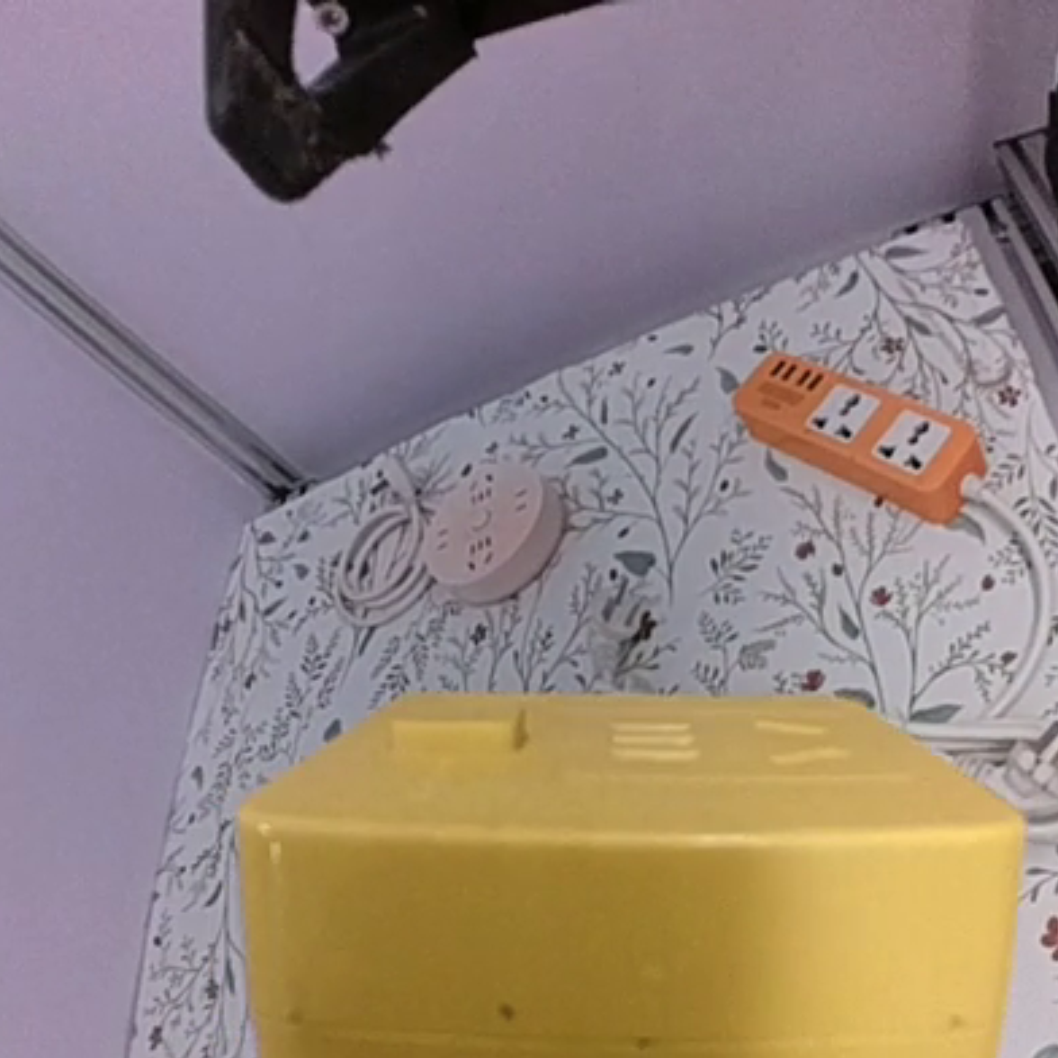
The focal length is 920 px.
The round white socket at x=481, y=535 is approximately 10.5 centimeters in width.
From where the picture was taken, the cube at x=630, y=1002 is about 5.9 centimeters away.
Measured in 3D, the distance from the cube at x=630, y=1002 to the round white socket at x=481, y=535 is 56.6 centimeters.
